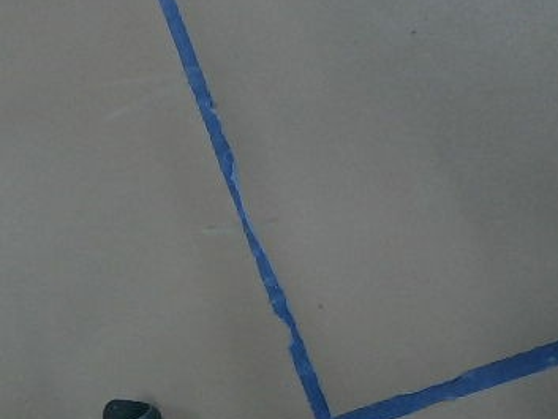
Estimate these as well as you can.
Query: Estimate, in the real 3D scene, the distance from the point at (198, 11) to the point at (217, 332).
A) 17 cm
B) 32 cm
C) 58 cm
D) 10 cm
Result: A
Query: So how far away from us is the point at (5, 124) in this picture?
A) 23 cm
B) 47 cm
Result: B
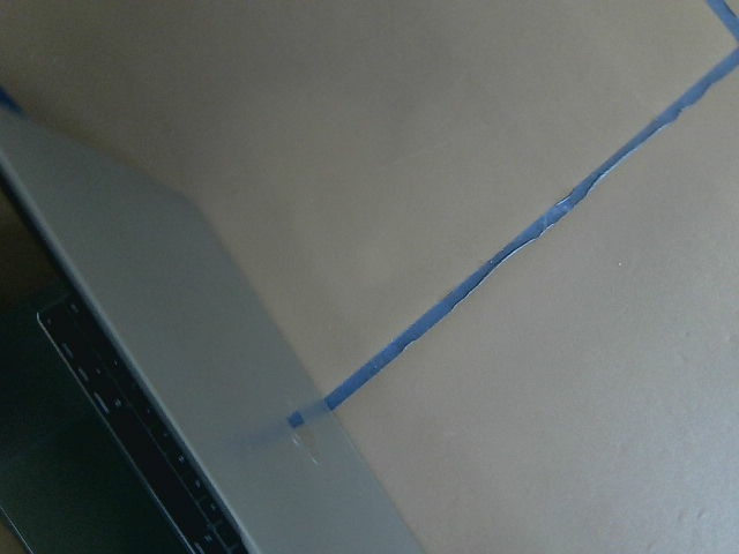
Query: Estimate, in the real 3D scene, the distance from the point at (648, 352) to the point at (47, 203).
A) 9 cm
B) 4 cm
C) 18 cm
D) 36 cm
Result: D
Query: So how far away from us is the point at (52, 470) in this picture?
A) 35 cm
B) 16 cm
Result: A
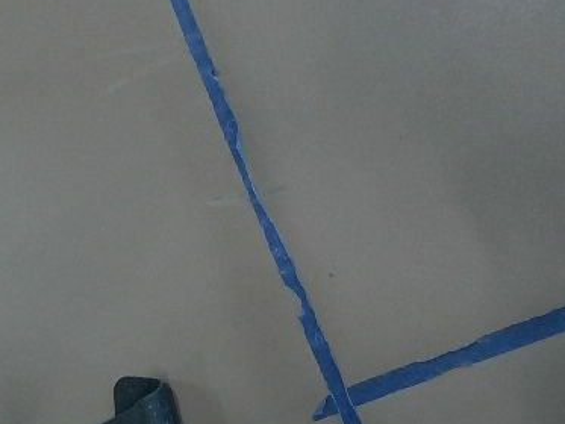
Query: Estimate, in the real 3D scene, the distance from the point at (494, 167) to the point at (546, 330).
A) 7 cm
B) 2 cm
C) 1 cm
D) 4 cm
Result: A
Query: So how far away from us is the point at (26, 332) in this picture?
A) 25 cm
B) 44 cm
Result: B
